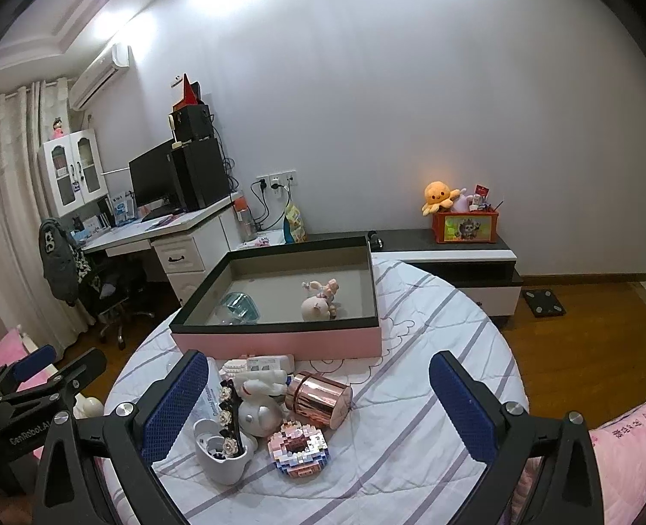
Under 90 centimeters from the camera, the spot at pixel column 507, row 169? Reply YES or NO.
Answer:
NO
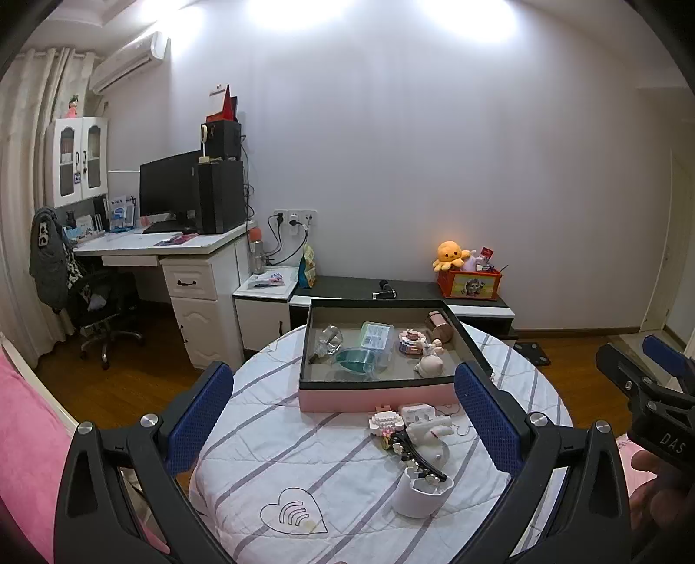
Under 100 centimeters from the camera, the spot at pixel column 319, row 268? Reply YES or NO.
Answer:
NO
